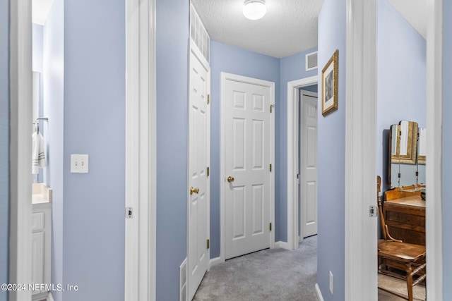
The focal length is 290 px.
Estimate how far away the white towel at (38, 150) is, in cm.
235.2
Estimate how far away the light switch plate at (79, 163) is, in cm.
168.0
